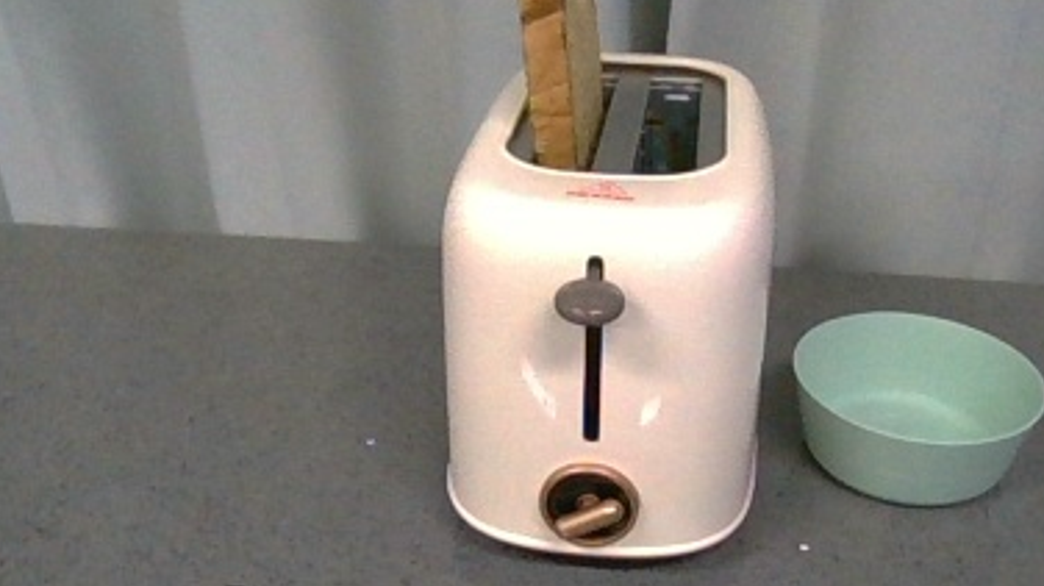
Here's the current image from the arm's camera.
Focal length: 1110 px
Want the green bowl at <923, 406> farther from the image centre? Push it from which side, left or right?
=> Left
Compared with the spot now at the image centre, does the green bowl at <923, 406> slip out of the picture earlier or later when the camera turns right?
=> Later
